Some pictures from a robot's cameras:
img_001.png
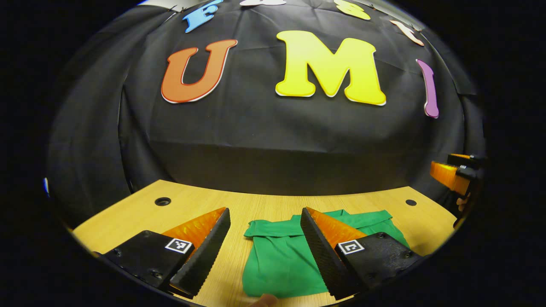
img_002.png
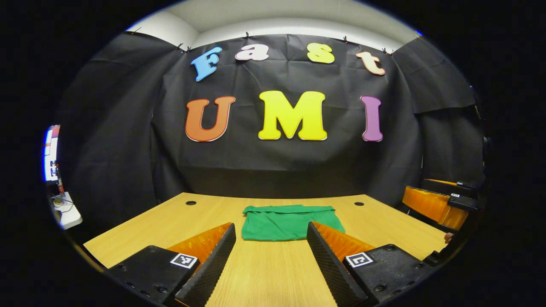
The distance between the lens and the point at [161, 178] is 63.4 cm.
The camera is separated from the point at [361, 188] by 72.7 cm.
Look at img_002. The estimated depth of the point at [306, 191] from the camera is 75.1 cm.
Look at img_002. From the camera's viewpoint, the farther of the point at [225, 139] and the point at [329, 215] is the point at [225, 139].
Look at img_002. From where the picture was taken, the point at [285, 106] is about 69.7 cm away.
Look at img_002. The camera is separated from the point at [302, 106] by 69.6 cm.
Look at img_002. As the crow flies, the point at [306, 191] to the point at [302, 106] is 54.7 cm.
